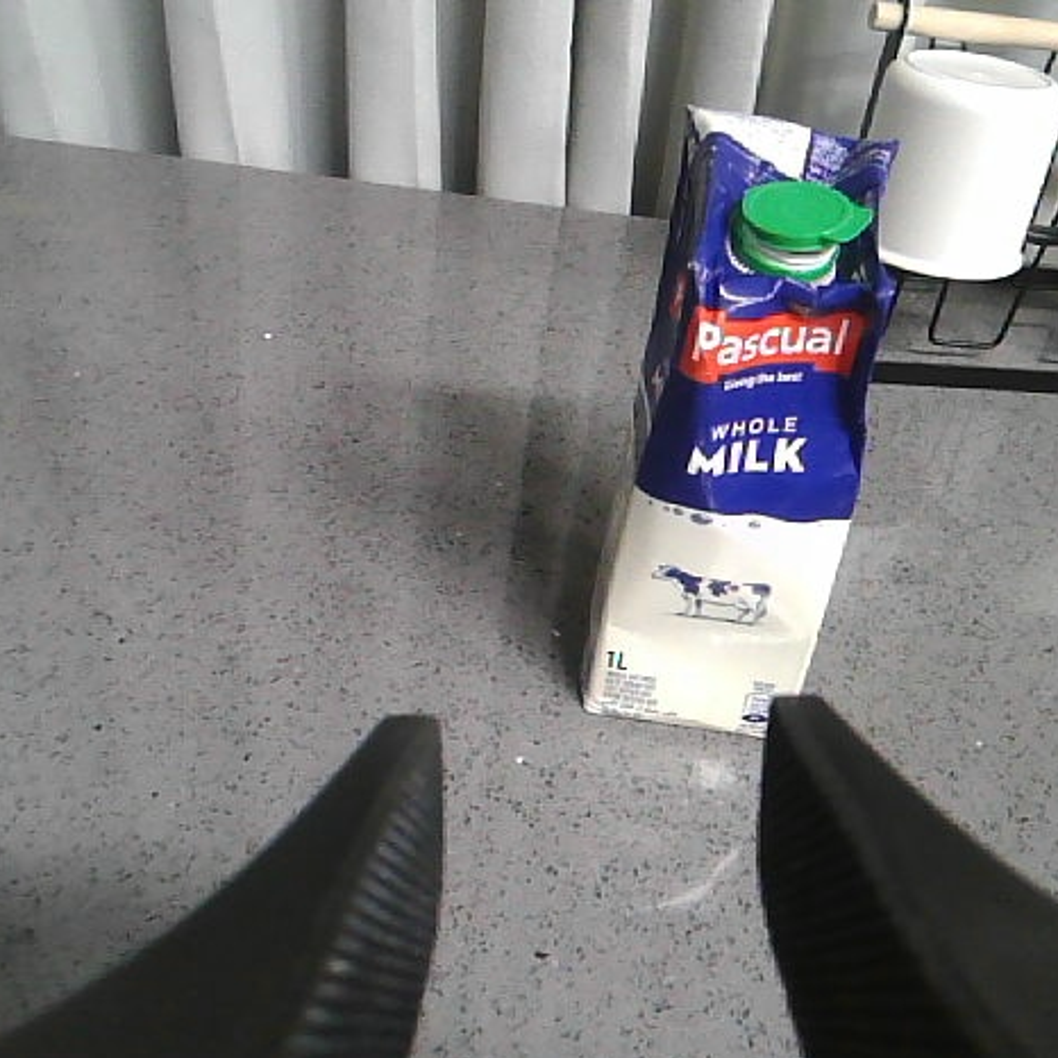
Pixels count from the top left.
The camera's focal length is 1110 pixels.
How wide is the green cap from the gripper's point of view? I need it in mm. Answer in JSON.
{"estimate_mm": 30}

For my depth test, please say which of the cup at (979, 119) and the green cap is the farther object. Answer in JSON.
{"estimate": "cup"}

